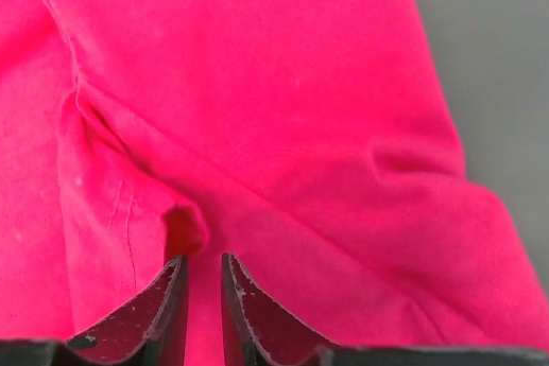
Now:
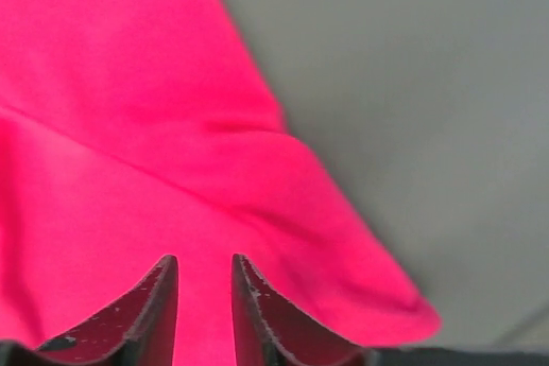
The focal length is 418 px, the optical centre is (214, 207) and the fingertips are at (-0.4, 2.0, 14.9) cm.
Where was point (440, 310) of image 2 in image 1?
out of view
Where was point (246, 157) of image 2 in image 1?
[410, 203]
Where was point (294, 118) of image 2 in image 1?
[477, 160]
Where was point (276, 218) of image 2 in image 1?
[432, 282]
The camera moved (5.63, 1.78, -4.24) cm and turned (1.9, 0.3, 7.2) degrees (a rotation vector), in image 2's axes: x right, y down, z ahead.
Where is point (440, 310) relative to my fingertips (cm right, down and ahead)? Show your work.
In image 1: out of view, so can't triangulate
Estimated depth ~ 21.7 cm
Right of the camera ~ 11.9 cm
Down from the camera ~ 5.4 cm
Offset = (right, down, depth) - fingertips = (11.9, 5.4, 21.7) - (-0.4, 2.0, 14.9) = (12.3, 3.4, 6.8) cm
Would the fingertips close on that exact spot? no
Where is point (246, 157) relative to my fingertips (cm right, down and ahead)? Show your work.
In image 1: (410, 203)
Lens distortion: small
Without the rotation = (410, 203) rotated by (-1.9, -0.3, -7.2) degrees = (406, 192)
Disparity in x = 406 - 246 = 160 px
Pixels from centre = 406 - 214 = 192 px
Depth = (focal length * move right - pixels from centre * move ahead) / disparity = (418 * 5.63 - 192 * (-4.24)) / 160 = (2353.34 - (-814.08)) / 160 = 3167.42 / 160 = 19.8 cm
Right of the camera = (x - centre x) * depth / focal length = (246 - 214) * 19.8 / 418 = 1.5 cm
Down from the camera = (y - centre y) * depth / focal length = (157 - 207) * 19.8 / 418 = -2.4 cm
Offset = (right, down, depth) - fingertips = (1.5, -2.4, 19.8) - (-0.4, 2.0, 14.9) = (1.9, -4.4, 4.9) cm
Would the fingertips close on that exact spot? no
